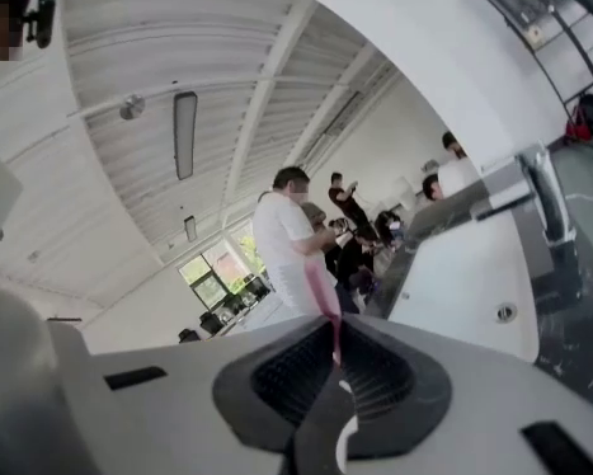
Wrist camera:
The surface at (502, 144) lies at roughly 531 mm from the camera.
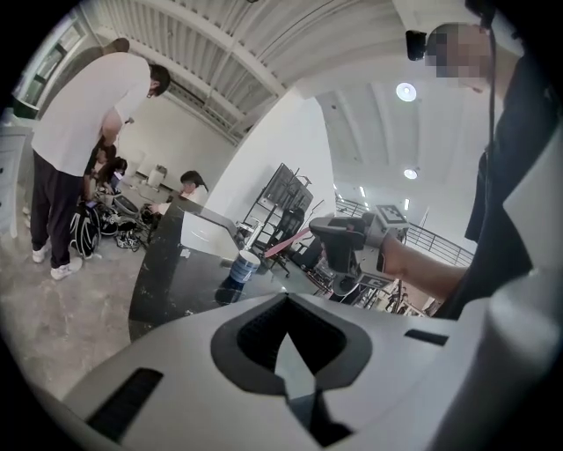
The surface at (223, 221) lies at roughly 983 mm from the camera.
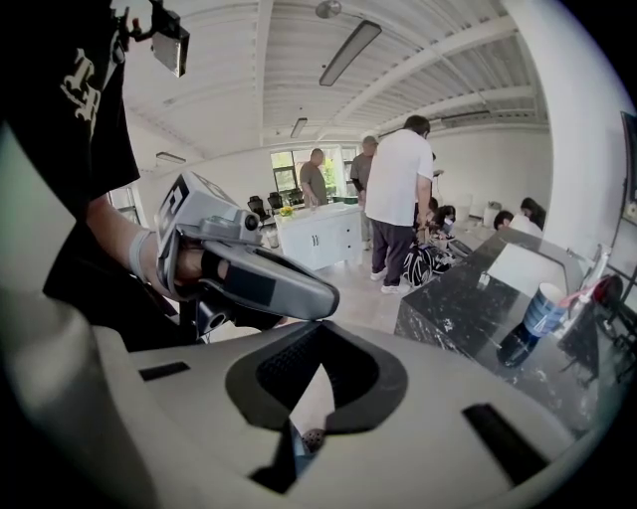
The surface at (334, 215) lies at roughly 1651 mm from the camera.
